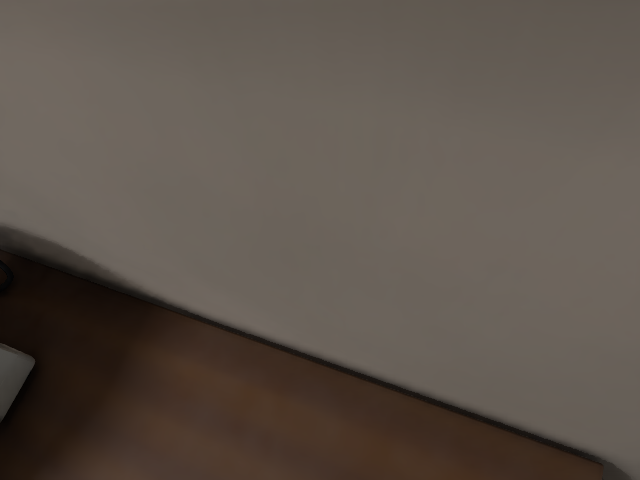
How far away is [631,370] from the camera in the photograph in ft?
0.678

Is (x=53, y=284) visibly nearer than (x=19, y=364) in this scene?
No

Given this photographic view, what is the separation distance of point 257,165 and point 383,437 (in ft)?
1.065

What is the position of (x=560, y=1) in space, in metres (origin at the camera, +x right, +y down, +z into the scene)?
(0.036, -0.036, 0.079)

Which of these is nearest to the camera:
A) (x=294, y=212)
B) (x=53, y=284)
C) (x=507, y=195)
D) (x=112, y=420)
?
(x=507, y=195)

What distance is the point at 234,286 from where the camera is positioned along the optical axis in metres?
0.336

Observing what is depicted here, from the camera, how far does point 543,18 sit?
8.3 centimetres

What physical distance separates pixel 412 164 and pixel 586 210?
4.2 centimetres

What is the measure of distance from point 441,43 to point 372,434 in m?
0.386

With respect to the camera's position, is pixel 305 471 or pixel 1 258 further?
pixel 1 258

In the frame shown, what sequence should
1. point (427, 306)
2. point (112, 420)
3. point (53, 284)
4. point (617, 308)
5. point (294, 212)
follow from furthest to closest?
point (53, 284) > point (112, 420) > point (427, 306) > point (294, 212) > point (617, 308)

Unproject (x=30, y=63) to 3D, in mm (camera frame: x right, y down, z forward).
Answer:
(-89, -54, 162)

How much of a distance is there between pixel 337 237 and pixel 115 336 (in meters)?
0.388

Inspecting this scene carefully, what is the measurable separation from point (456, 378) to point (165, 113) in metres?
0.255

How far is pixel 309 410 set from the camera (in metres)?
0.446

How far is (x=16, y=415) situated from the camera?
495 mm

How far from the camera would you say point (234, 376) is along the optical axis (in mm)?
471

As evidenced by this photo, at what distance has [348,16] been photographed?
3.82 inches

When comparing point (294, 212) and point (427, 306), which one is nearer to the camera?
point (294, 212)

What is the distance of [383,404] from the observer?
1.432 feet

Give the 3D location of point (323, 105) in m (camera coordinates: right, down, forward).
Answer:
(0.001, -0.032, 0.125)

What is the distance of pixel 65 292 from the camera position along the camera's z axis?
1.787 ft

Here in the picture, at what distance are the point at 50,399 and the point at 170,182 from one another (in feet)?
1.268
